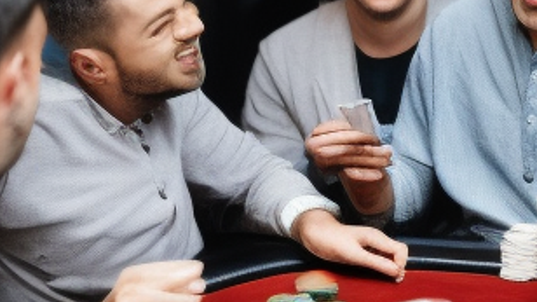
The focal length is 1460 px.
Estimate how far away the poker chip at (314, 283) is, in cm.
249.8
